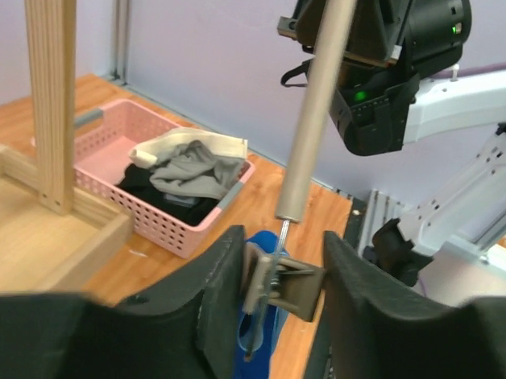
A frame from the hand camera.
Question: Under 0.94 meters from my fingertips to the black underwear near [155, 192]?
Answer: Yes

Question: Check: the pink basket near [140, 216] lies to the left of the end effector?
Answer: Yes

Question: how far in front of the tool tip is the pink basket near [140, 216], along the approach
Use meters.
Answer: Roughly 0.216 meters

